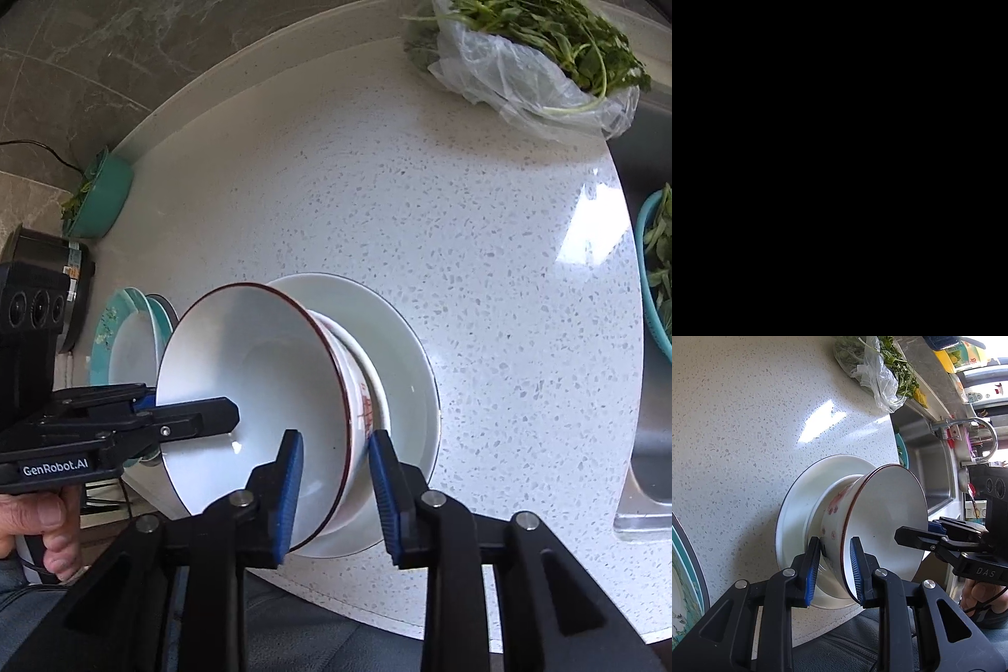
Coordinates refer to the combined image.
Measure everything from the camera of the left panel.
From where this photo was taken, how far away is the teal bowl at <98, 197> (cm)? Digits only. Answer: 40.5
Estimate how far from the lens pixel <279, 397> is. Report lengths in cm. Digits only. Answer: 15.3
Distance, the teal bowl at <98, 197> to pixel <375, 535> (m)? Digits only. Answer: 0.627
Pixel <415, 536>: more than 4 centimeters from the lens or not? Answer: Yep.
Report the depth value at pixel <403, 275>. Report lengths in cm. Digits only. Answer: 20.6
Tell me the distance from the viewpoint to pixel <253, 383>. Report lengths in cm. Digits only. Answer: 15.7
